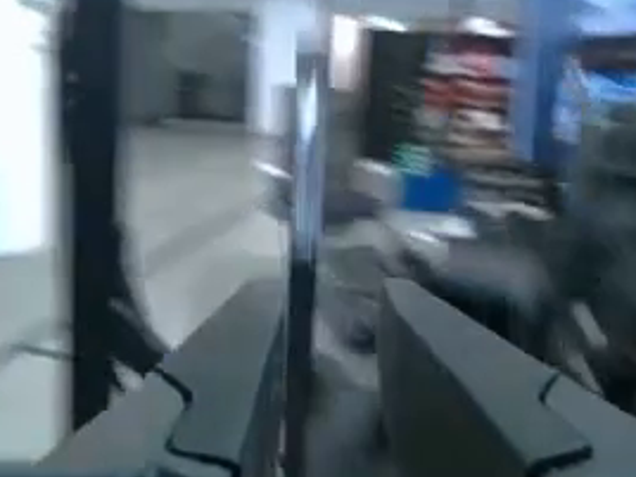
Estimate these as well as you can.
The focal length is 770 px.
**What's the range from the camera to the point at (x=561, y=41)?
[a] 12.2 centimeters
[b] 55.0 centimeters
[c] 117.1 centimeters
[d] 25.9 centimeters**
c

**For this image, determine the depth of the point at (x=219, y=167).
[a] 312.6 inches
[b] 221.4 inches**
b

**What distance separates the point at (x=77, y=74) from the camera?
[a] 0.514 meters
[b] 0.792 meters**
a

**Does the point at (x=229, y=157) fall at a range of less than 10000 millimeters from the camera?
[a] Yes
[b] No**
a

